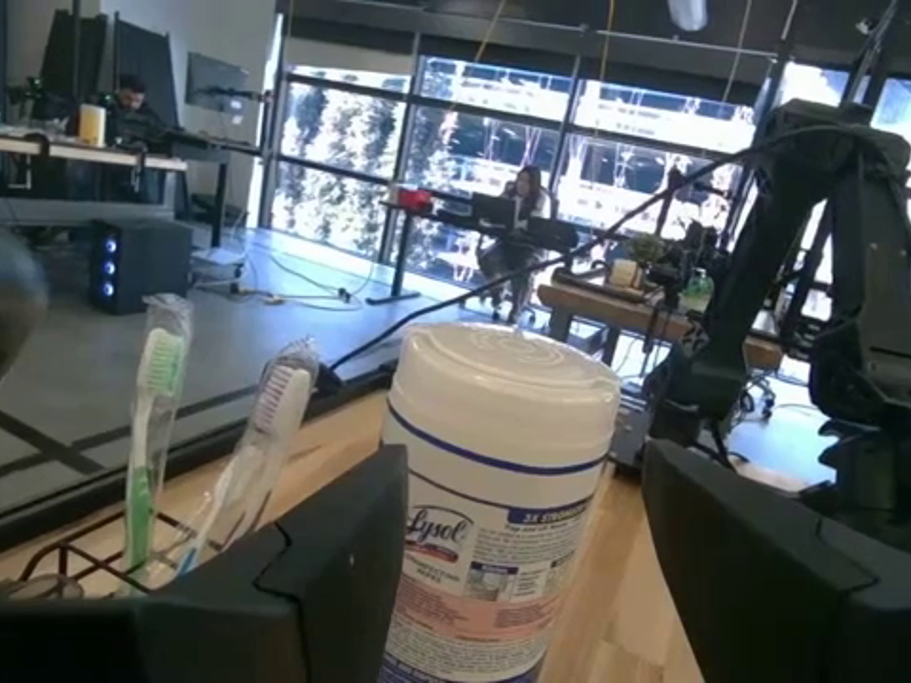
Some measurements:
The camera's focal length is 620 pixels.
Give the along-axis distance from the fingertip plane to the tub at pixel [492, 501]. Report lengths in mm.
121 millimeters
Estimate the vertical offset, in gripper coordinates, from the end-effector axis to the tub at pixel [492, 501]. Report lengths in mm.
down 92 millimeters
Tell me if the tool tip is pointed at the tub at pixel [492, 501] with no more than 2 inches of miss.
no
